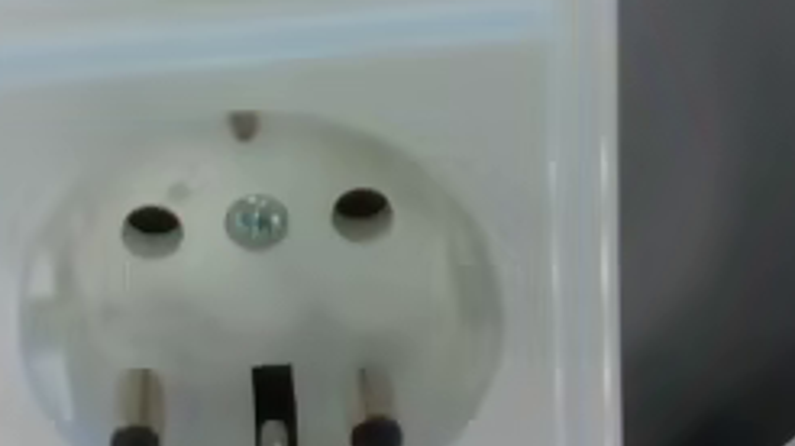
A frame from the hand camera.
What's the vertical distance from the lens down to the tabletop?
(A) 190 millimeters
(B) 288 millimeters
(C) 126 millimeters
(A)
